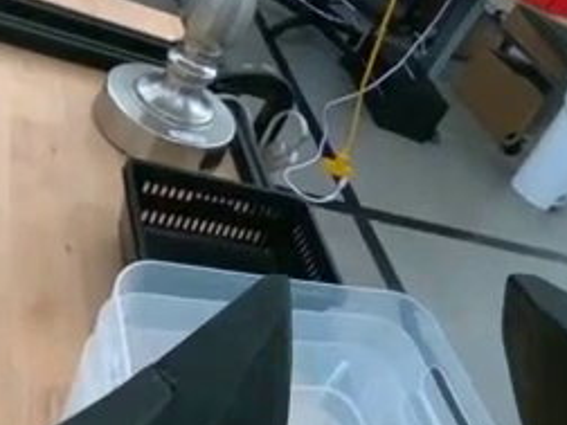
Q1. Is the point at column 370, row 275 farther from the camera than the point at column 127, row 34, or is it the other way around? Return JSON.
A1. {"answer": "point at column 370, row 275"}

Q2. From the camera, how far is the point at column 66, row 91 (metres)? Return JSON.
A2. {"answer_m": 0.66}

Q3. Q: distance between the point at column 127, row 34 and the point at column 275, row 14 (metres)? Return JSON.
A3. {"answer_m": 2.87}

Q4. how much behind the point at column 370, row 225 is the point at column 473, row 91
Use metres. Return JSON.
A4. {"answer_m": 1.37}

Q5. depth from camera for the point at column 372, row 131
Use metres. Return JSON.
A5. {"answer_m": 3.05}

Q6. How distant is the point at column 370, row 225 from the point at column 473, row 91 (metres)? Return JSON.
A6. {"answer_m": 1.70}

Q7. depth of the point at column 275, row 14
Use metres. Return JSON.
A7. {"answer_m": 3.50}

